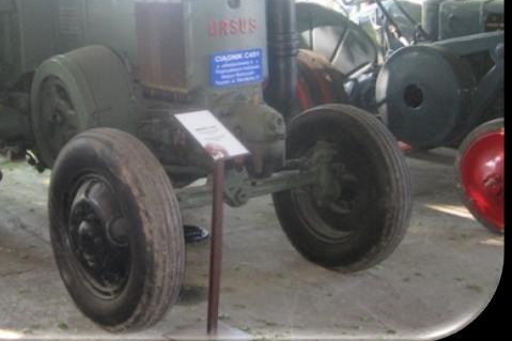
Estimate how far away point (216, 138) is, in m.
3.297
